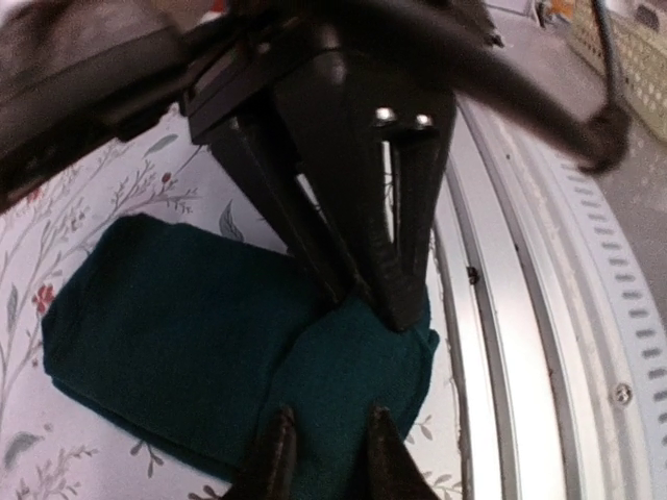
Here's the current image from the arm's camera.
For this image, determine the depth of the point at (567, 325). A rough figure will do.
~5 inches.

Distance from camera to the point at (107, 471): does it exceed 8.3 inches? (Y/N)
N.

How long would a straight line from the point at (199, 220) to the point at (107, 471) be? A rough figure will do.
~5 inches.

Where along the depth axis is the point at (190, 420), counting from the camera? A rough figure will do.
~4 inches.

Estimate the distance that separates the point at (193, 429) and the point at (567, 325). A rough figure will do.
~6 inches.

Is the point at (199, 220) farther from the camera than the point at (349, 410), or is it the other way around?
The point at (199, 220).

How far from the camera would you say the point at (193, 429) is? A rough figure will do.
~4 inches.

